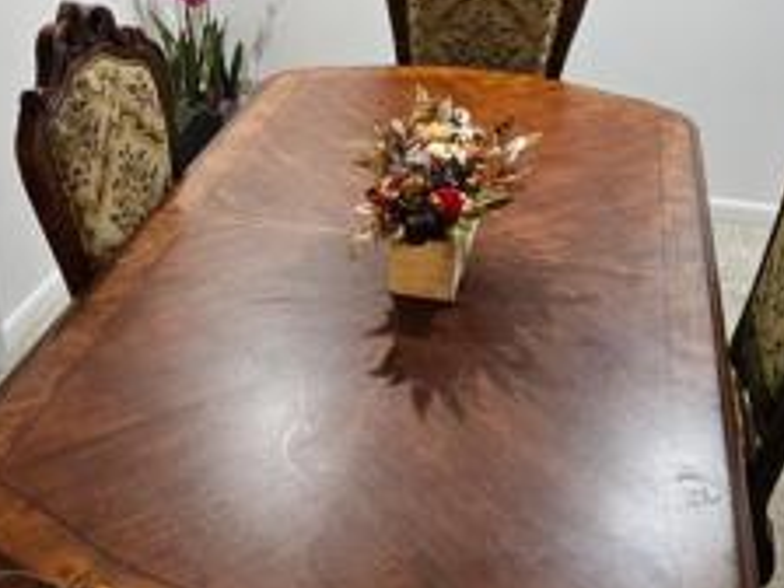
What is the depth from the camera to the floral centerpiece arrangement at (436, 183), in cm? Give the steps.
Opposite edges: (471, 109), (386, 288)
Physical span across the line of sight ≈ 28.4 cm
Span in pixels = √((471 − 386)² + (288 − 109)²) = 198 px
Focal length ≈ 960 px
Distance from the camera = focal length × physical span / span in pixels = 960 × 28.4 / 198 = 137.7 cm
